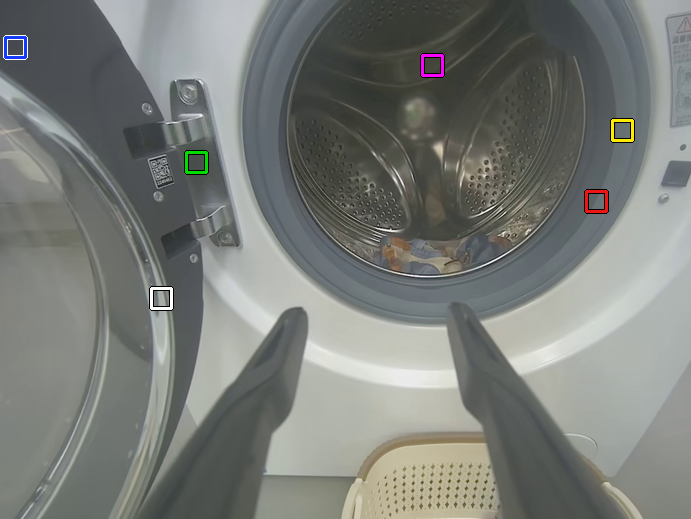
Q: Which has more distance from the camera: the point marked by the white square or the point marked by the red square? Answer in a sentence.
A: Comparing the point marked by the white square and the point marked by the red square, the more distant object is the point marked by the red square.
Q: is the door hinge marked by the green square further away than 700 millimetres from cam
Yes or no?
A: no
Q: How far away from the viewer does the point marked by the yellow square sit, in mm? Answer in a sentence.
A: From the look of it, the point marked by the yellow square is 256 millimetres from the camera.
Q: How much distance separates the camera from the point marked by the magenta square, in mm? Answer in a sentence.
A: The distance from the camera to the point marked by the magenta square is 550 millimetres.
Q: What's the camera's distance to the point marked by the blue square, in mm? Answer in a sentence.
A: Relative to the camera, the point marked by the blue square sits at a depth of 173 millimetres.
